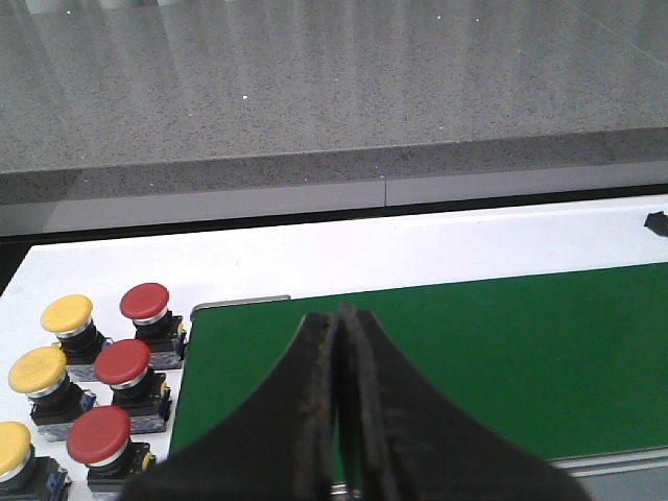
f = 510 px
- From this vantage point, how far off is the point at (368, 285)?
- 51.7 centimeters from the camera.
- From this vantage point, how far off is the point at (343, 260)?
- 54.8 centimeters from the camera.
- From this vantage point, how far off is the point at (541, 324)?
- 37.7 centimeters from the camera.
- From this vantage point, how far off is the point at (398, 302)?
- 40.2 centimeters from the camera.
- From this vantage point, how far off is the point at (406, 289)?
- 41.3 centimeters from the camera.
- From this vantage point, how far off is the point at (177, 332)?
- 43.6 centimeters from the camera.
